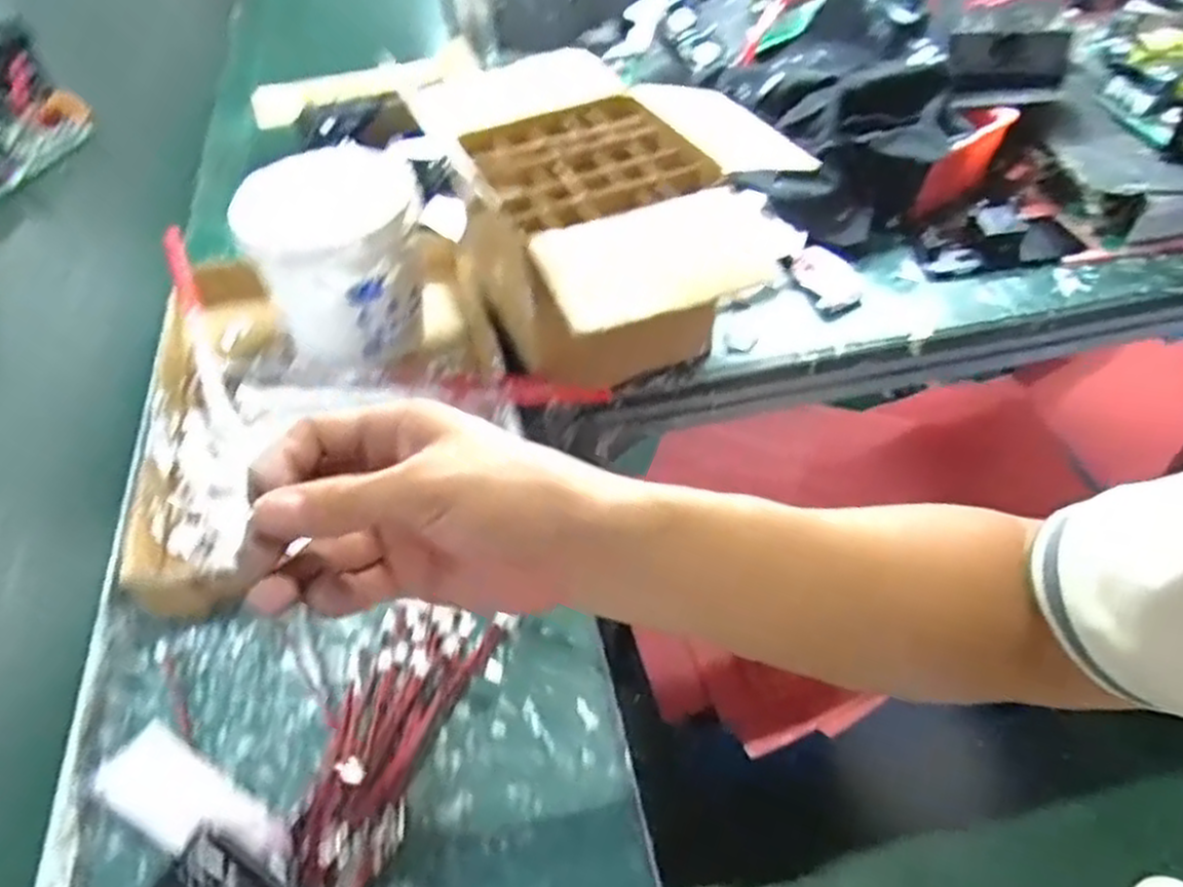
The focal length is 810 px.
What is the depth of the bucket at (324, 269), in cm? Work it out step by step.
Opposite edges: (343, 142), (343, 367)
Real size ≈ 16.7 cm
Apparent size = 367 - 142 = 225 px
Distance from the camera = focal length × real size / apparent size = 810 × 16.7 / 225 = 60.1 cm
